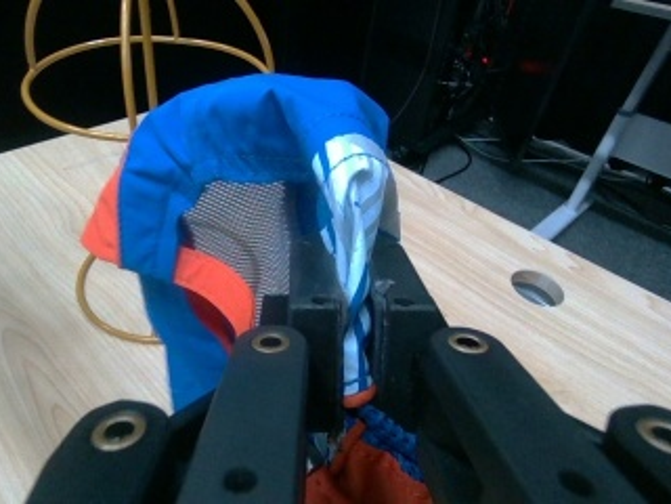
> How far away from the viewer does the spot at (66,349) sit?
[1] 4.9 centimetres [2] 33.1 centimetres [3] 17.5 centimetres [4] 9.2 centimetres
2
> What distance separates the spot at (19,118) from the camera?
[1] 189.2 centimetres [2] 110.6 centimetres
2
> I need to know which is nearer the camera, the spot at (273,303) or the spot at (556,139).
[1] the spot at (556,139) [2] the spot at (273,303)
2
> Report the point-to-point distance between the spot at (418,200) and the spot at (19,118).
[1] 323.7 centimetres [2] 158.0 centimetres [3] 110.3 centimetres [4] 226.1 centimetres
3
